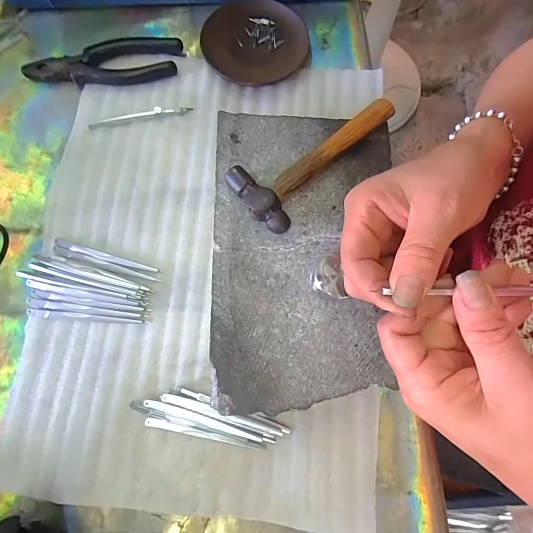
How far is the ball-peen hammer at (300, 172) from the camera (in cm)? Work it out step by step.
Opposite edges: (385, 99), (267, 229)
Physical size across the line of sight ≈ 14.6 cm
Size in pixels = √((385 - 267)² + (229 - 99)²) = 176 px
Focal length ≈ 340 px
Depth = focal length · physical size / size in pixels = 340 · 14.6 / 176 = 28.2 cm
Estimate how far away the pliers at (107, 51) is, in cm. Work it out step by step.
Opposite edges: (25, 64), (184, 55)
Physical size across the line of sight ≈ 17.0 cm
Size in pixels = √((184 - 25)² + (64 - 55)²) = 159 px
Depth = focal length · physical size / size in pixels = 340 · 17.0 / 159 = 36.4 cm
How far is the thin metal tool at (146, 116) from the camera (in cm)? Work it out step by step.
Opposite edges: (89, 124), (193, 108)
Physical size across the line of sight ≈ 11.0 cm
Size in pixels = √((193 - 89)² + (124 - 108)²) = 105 px
Depth = focal length · physical size / size in pixels = 340 · 11.0 / 105 = 35.6 cm
